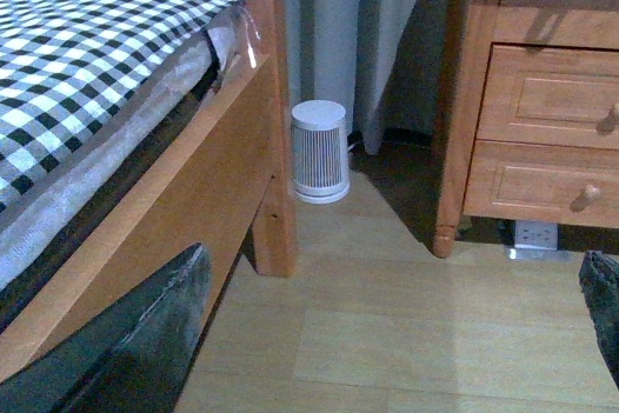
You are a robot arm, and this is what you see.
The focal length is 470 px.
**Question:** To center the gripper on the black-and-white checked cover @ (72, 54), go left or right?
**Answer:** left

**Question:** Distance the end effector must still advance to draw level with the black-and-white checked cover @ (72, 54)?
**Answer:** 204 millimetres

